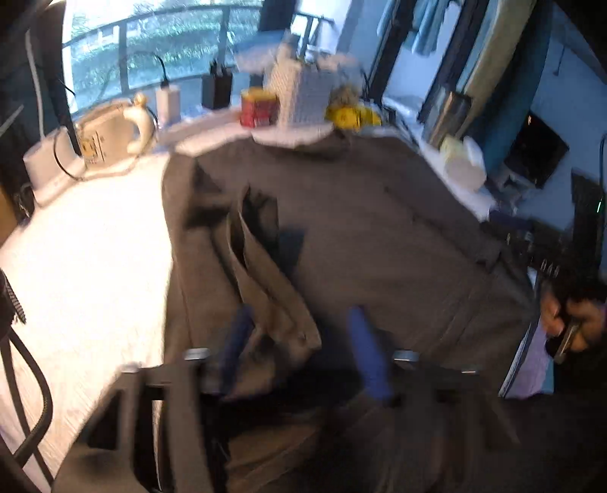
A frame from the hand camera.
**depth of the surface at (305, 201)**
roughly 251 millimetres

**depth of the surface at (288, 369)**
roughly 130 millimetres

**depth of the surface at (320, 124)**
roughly 390 millimetres

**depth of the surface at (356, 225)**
roughly 245 millimetres

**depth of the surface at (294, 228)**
roughly 227 millimetres

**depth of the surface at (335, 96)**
roughly 356 millimetres

